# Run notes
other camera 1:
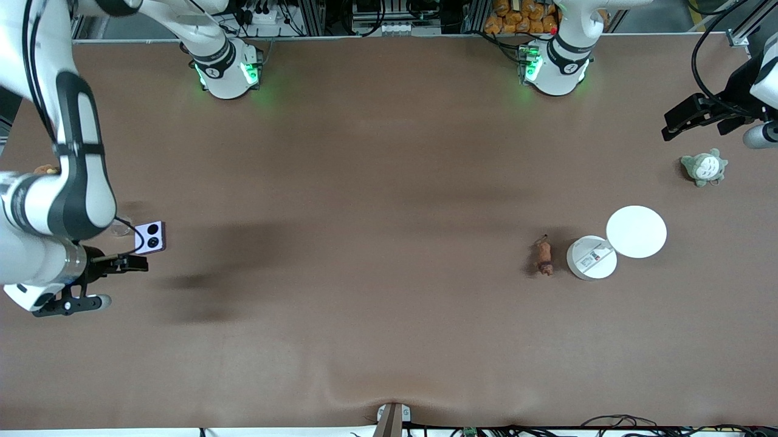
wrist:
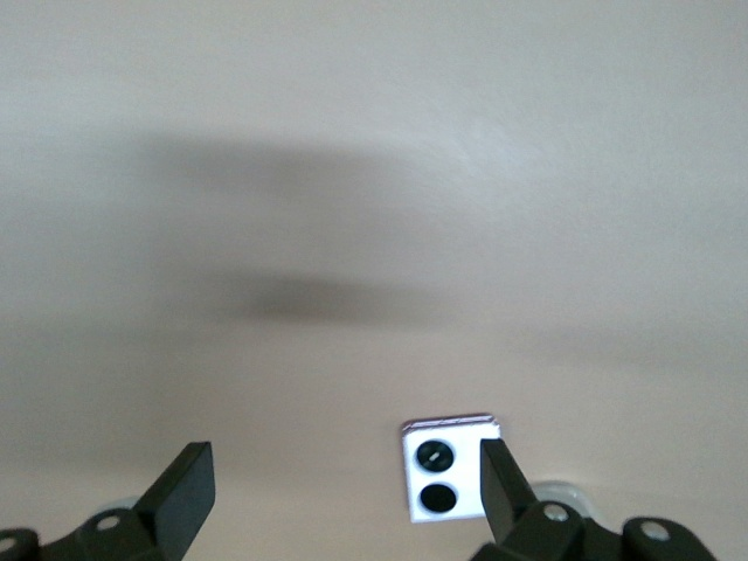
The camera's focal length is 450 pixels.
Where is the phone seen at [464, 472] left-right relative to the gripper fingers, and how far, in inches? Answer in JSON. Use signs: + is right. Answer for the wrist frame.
{"right_in": 3.2}
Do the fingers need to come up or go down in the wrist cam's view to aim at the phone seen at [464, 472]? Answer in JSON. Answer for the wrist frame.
{"value": "down"}
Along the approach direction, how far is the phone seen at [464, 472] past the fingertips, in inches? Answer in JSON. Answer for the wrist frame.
{"value_in": 7.2}
